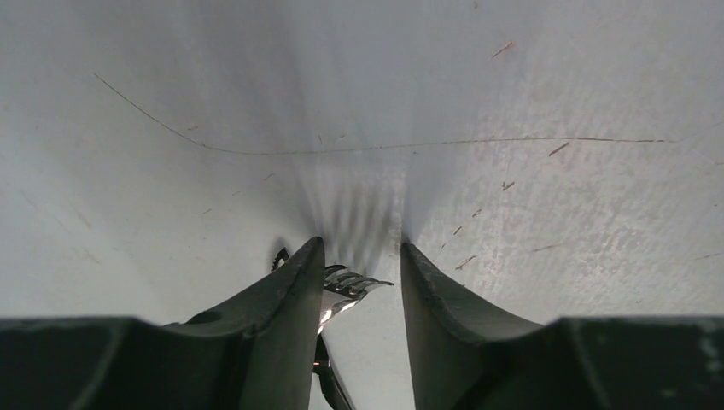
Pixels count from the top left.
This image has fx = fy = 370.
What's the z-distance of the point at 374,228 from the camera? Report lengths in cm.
Roughly 14.4 cm
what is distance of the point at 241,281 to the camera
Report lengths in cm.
Roughly 18.0 cm
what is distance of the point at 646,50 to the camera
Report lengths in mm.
Roughly 90 mm
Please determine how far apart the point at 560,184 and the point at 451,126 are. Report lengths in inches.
Roughly 1.7 in
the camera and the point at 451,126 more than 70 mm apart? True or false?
True
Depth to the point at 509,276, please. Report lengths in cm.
Roughly 15.7 cm
